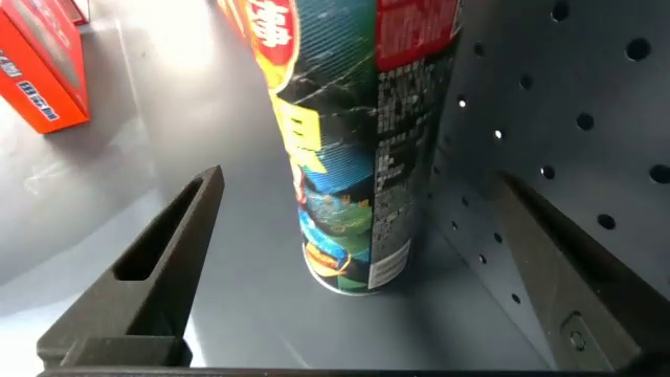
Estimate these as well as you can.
In this image, the depth of point (x=626, y=85) is roughly 93 millimeters.
A straight line from point (x=338, y=179) to point (x=267, y=224) would be 121 millimeters long.
In the comparison between point (x=370, y=237) and point (x=338, y=179), the closer to the camera is point (x=338, y=179).
From the lens, point (x=53, y=28) is about 314 millimeters away.
